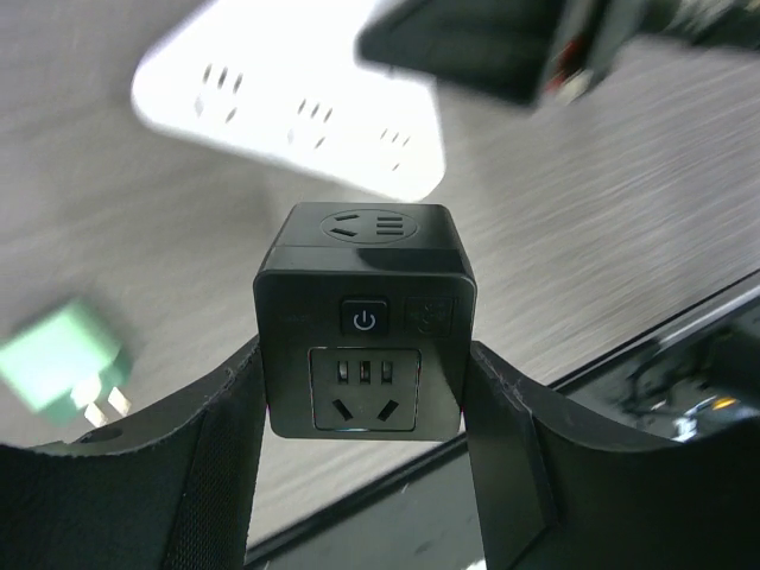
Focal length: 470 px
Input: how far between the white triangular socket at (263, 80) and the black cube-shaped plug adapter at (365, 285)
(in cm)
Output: 13.8cm
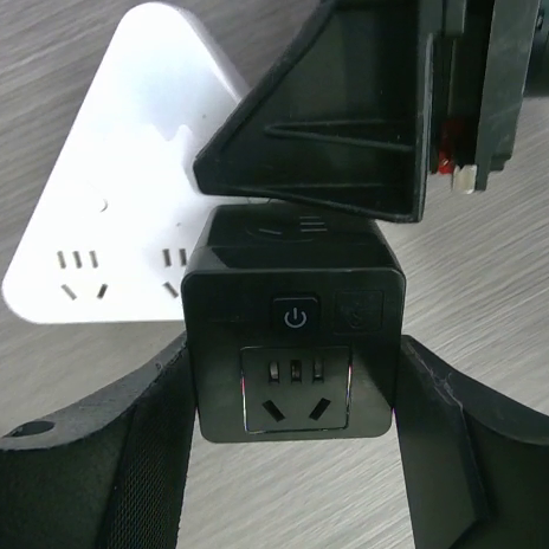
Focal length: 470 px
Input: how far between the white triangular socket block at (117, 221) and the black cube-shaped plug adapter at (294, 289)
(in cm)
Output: 9.0cm
